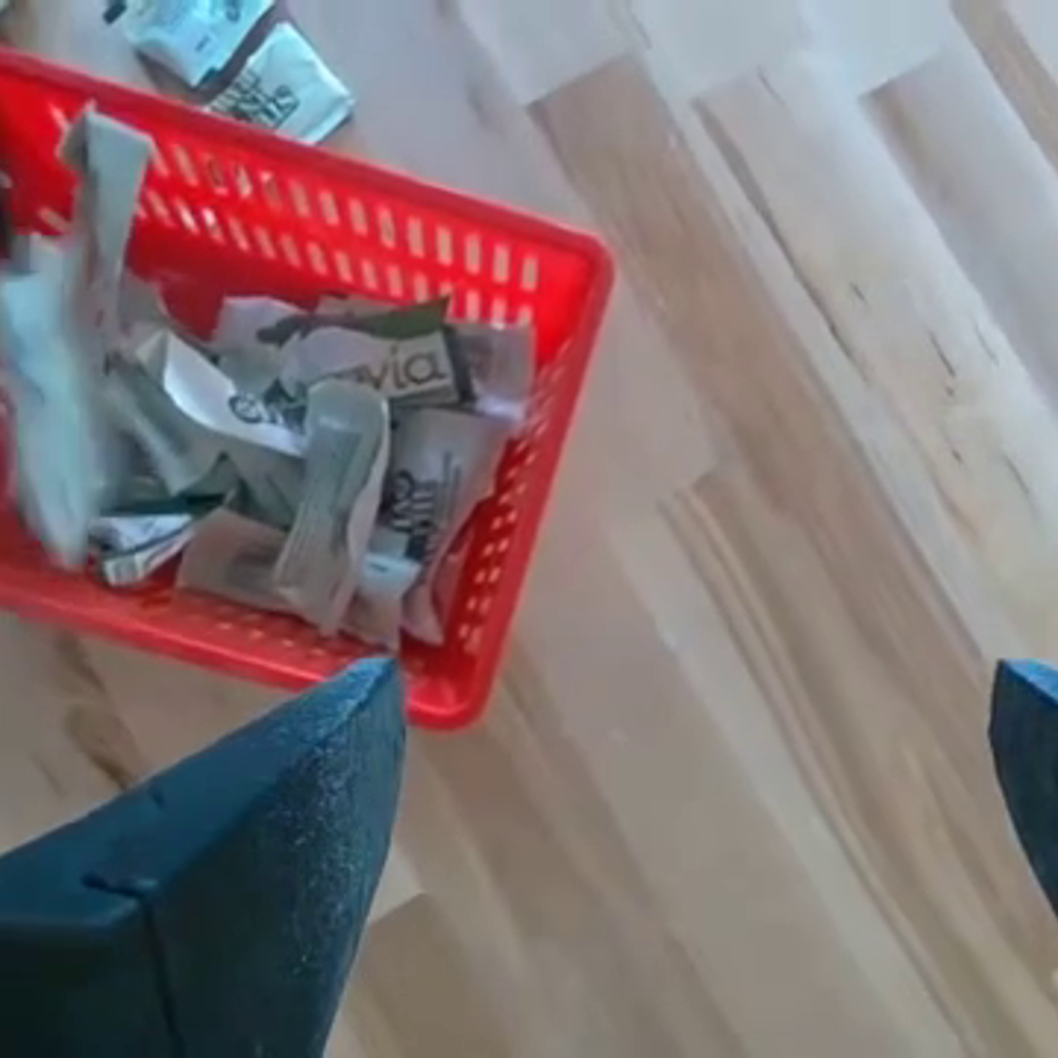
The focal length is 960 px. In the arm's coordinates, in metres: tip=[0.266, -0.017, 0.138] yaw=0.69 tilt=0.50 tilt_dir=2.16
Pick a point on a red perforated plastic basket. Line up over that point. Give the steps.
Red perforated plastic basket: pixel (274, 218)
Where the gripper would land: (631, 678)
Offset right in the image: about -0.087 m
Offset up in the image: about 0.108 m
Image right, in the arm's axes = (cos(yaw), sin(yaw)) = (cos(0.69), sin(0.69)) = (0.771, 0.637)
Image up, in the arm's axes = (-sin(yaw), cos(yaw)) = (-0.637, 0.771)
Move = offset right * image right + offset up * image up = -0.087 * (0.771, 0.637) + 0.108 * (-0.637, 0.771) = (-0.136, 0.028) m
Goal = tip + move = (0.266, -0.017) + (-0.136, 0.028) = (0.130, 0.011) m
Length of the move = sqrt((-0.136)^2 + 0.028^2) = 0.139 m
Lined up before moving (within 0.02 m)? 0.139 >= 0.02, so no
